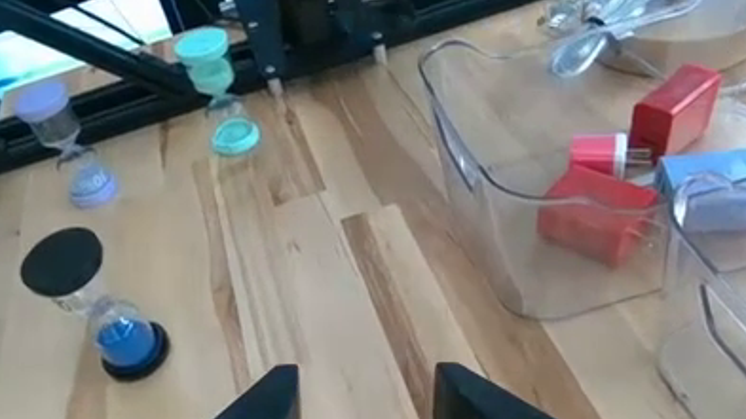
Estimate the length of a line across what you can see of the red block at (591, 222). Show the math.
Real span ≈ 5.1 cm
Endpoints: (579, 253), (611, 176)
Span in the image = √((611 - 579)² + (253 - 176)²) = 83 px
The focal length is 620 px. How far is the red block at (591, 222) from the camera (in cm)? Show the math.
Distance = focal length · real span / span in the image = 620 · 5.1 / 83 = 38.1 cm
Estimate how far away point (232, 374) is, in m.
0.385
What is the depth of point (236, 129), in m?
0.553
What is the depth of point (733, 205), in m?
0.299
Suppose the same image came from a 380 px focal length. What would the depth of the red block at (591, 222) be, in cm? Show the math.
Distance = focal length · real span / span in the image = 380 · 5.1 / 83 = 23.3 cm
